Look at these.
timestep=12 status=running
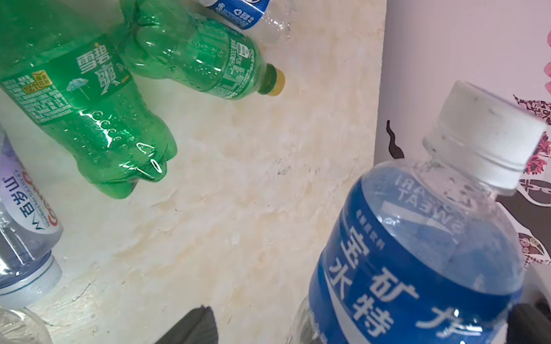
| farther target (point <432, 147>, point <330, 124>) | point <330, 124> |
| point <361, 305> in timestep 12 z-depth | 92 mm |
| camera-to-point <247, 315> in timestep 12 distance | 469 mm |
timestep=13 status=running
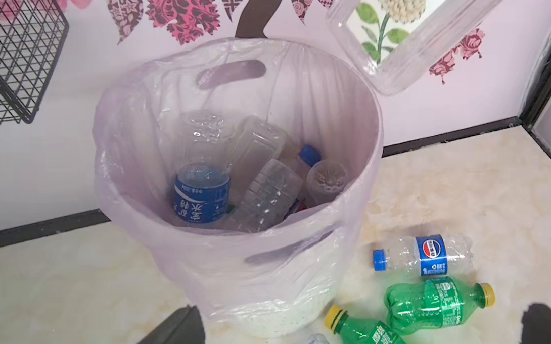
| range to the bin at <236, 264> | 280 mm |
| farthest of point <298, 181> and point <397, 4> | point <298, 181> |
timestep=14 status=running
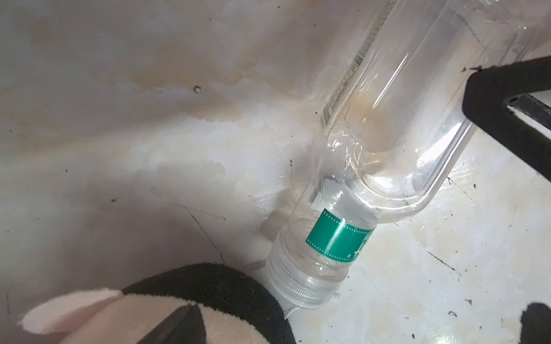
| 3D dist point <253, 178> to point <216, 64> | 58 mm |
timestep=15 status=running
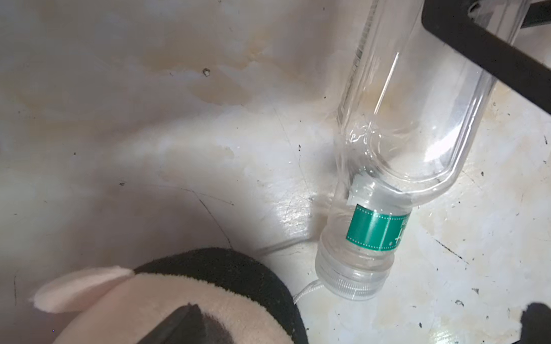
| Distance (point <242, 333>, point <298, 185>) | 76 mm |
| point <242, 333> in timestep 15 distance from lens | 142 mm |
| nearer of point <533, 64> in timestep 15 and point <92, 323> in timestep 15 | point <533, 64> in timestep 15 |
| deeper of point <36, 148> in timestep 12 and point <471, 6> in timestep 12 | point <471, 6> in timestep 12 |
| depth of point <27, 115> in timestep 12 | 276 mm |
